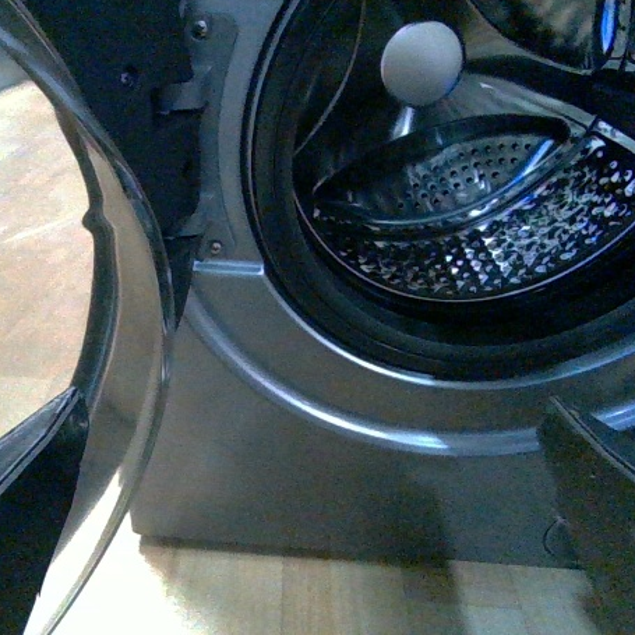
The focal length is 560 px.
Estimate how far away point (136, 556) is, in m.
0.640
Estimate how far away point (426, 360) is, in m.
0.478
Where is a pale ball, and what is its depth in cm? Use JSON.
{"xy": [423, 60], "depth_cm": 72.7}
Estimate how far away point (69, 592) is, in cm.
24.3
